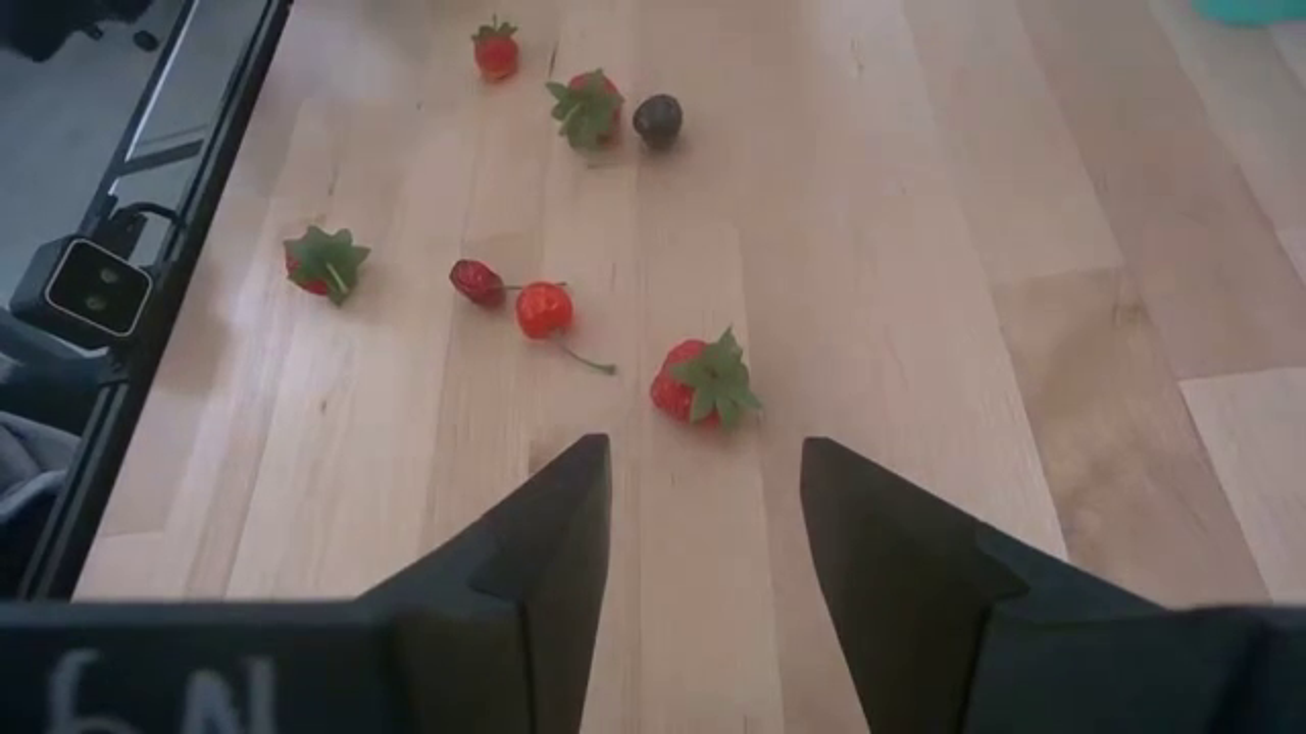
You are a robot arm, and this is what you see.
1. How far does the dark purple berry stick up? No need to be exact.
0.02 meters
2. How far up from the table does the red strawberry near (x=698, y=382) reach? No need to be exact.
0.03 meters
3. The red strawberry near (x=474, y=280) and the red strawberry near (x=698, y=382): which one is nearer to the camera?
the red strawberry near (x=698, y=382)
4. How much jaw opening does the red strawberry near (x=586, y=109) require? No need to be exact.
0.03 meters
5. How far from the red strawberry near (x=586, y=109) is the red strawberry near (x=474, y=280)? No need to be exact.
0.10 meters
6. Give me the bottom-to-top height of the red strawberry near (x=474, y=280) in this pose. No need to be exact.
0.02 meters
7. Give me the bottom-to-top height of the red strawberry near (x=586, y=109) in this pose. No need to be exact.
0.03 meters
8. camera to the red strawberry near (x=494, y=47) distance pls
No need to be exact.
0.38 meters
